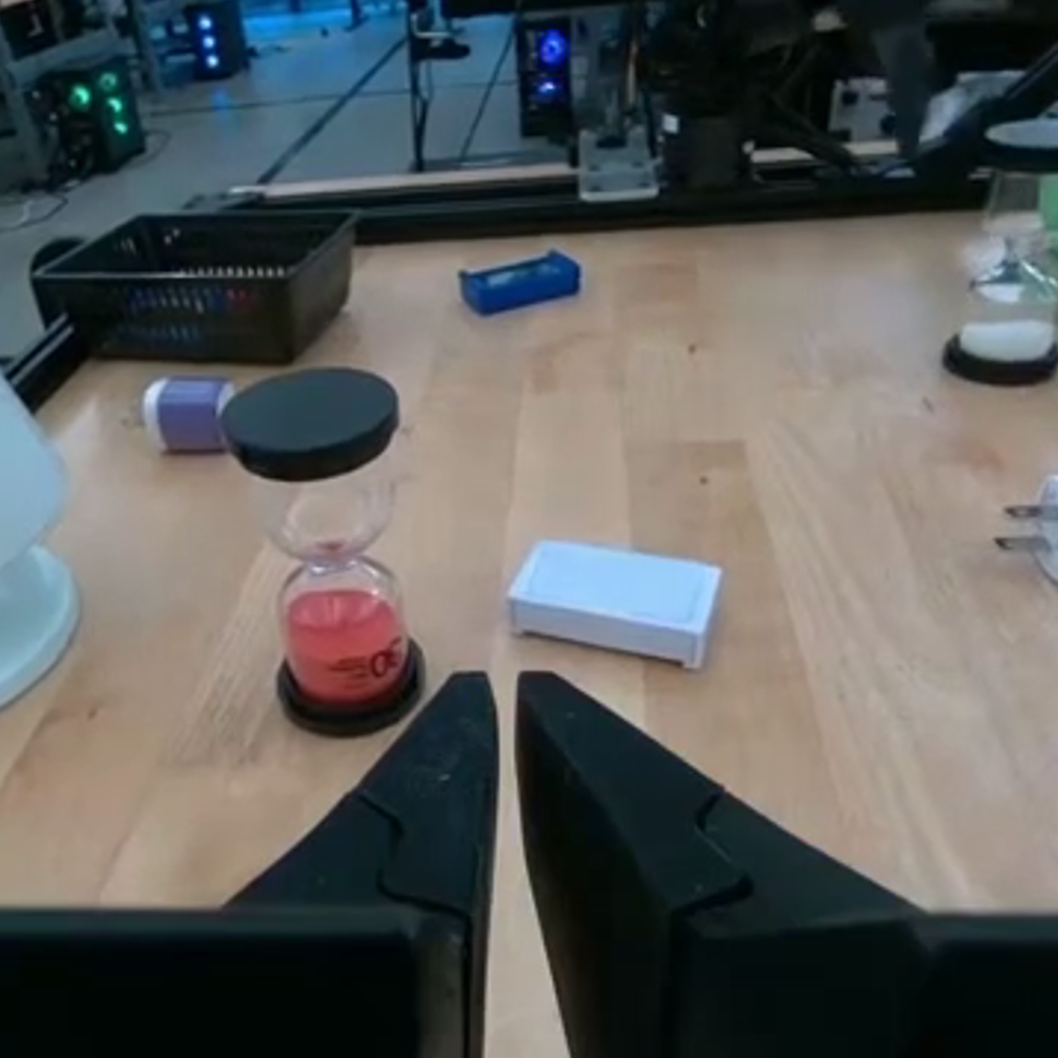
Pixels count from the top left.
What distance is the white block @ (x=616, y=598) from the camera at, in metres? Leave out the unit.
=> 0.294
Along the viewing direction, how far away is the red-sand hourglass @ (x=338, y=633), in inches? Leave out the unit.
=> 10.8
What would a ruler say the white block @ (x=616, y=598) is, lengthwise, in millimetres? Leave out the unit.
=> 63
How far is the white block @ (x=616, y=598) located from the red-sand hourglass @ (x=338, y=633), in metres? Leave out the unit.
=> 0.087
